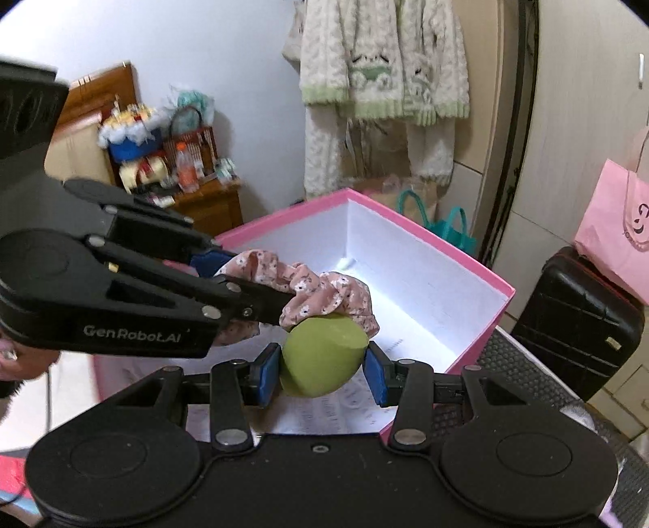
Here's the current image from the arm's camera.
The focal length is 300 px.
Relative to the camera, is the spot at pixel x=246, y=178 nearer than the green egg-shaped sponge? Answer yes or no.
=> No
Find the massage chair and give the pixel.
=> This photo doesn't show any massage chair.
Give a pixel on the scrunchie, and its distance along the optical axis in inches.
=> x=316, y=293, 5.8 inches
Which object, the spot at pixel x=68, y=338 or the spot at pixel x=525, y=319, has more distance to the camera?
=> The spot at pixel x=525, y=319
